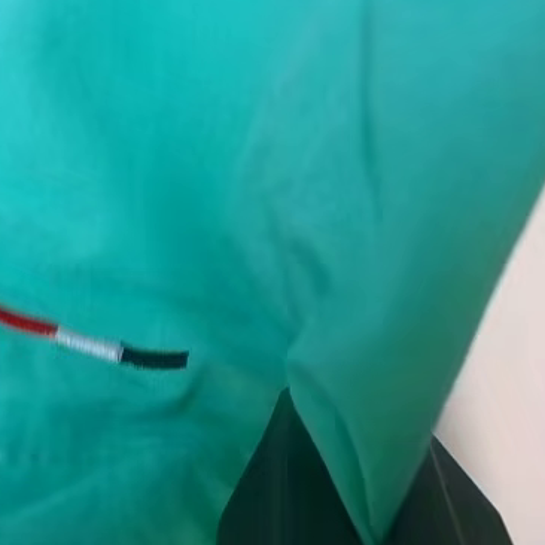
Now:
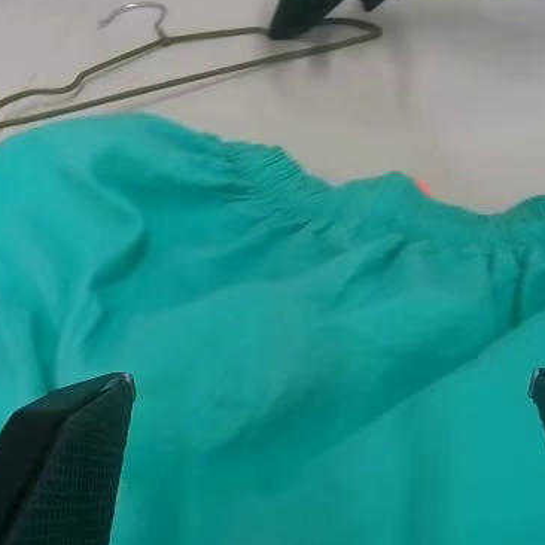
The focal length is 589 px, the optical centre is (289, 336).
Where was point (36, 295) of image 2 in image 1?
out of view
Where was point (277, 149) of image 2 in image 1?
out of view
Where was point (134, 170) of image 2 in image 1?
out of view
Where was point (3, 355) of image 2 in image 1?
out of view
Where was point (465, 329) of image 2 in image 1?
out of view
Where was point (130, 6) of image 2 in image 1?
out of view
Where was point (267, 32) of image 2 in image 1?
out of view
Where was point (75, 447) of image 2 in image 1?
on the gripper
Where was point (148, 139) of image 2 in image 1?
out of view
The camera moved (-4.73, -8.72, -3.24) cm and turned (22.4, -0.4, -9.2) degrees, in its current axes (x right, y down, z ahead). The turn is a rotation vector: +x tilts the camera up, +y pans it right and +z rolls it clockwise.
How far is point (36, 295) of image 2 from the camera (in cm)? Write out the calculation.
In image 1: out of view, so can't triangulate
Depth by eye ≈ 26.1 cm
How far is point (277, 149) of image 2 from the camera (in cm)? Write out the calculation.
In image 1: out of view, so can't triangulate
Depth by eye ≈ 28.5 cm
